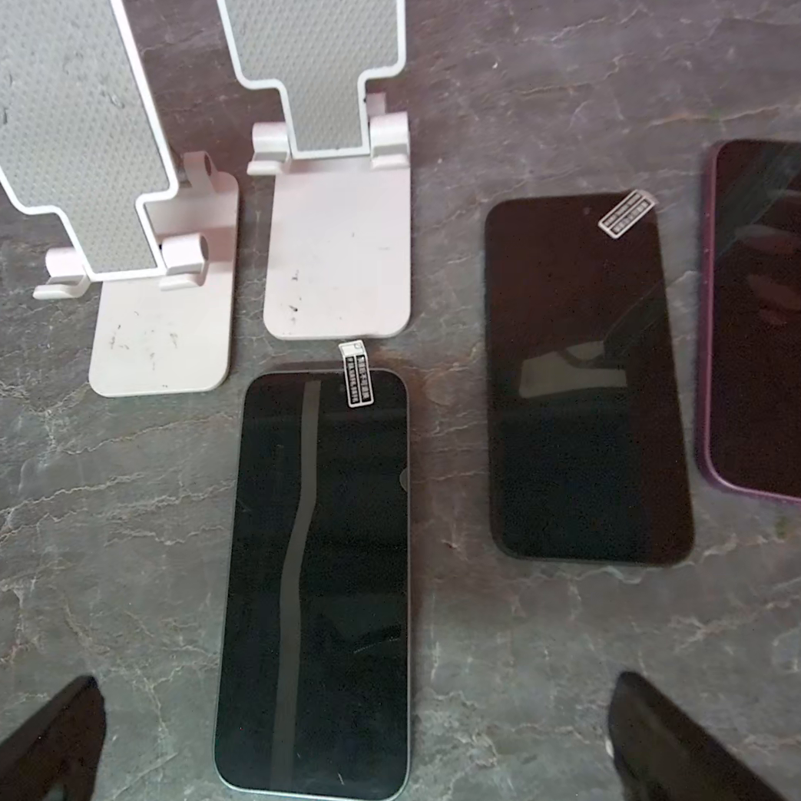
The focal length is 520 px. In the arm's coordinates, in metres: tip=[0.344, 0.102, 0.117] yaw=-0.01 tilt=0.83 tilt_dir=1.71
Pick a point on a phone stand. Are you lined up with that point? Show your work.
Phone stand: pixel (313, 24)
Where the gripper would land if it went straight down: (387, 662)
Gap right in the image ≈ -0.013 m
Gap up in the image ≈ 0.199 m
Image right, in the arm's axes = (cos(yaw), sin(yaw)) = (cos(-0.01), sin(-0.01)) = (1.000, -0.010)
Image up, in the arm's axes = (-sin(yaw), cos(yaw)) = (0.010, 1.000)
Move = gap right * image right + gap up * image up = -0.013 * (1.000, -0.010) + 0.199 * (0.010, 1.000) = (-0.011, 0.199) m
Target = tip + move = (0.344, 0.102) + (-0.011, 0.199) = (0.333, 0.301) m
Distance to move = sqrt((-0.011)^2 + 0.199^2) = 0.199 m
Lined up (within 0.02 m)? 0.199 >= 0.02, so no
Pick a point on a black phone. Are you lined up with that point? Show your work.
Black phone: pixel (590, 475)
Where the gripper would land if it went straight down: (387, 662)
Gap right in the image ≈ 0.079 m
Gap up in the image ≈ 0.061 m
Image right, in the arm's axes = (cos(yaw), sin(yaw)) = (cos(-0.01), sin(-0.01)) = (1.000, -0.010)
Image up, in the arm's axes = (-sin(yaw), cos(yaw)) = (0.010, 1.000)
Move = gap right * image right + gap up * image up = 0.079 * (1.000, -0.010) + 0.061 * (0.010, 1.000) = (0.080, 0.060) m
Target = tip + move = (0.344, 0.102) + (0.080, 0.060) = (0.424, 0.162) m
Distance to move = sqrt(0.080^2 + 0.060^2) = 0.100 m
Lined up (within 0.02 m)? 0.100 >= 0.02, so no
